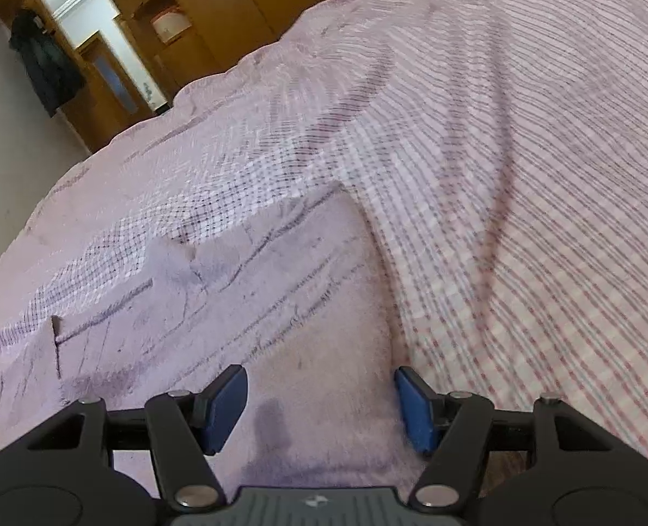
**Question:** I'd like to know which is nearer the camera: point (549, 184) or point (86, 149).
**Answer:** point (549, 184)

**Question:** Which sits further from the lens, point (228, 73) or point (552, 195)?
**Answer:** point (228, 73)

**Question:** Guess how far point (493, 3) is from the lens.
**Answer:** 37.2 centimeters

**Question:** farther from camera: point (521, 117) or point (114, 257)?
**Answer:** point (114, 257)

